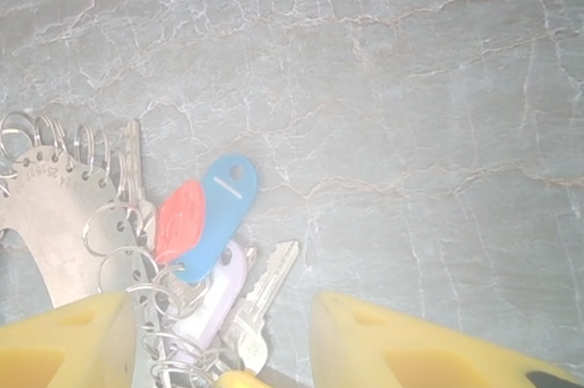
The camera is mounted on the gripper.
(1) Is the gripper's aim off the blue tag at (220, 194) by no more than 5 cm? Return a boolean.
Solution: True
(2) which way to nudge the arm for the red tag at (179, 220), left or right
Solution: Left.
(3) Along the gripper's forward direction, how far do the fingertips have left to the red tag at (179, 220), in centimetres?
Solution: Approximately 7.6 cm.
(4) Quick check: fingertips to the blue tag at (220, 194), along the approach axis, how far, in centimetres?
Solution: Approximately 8.2 cm.
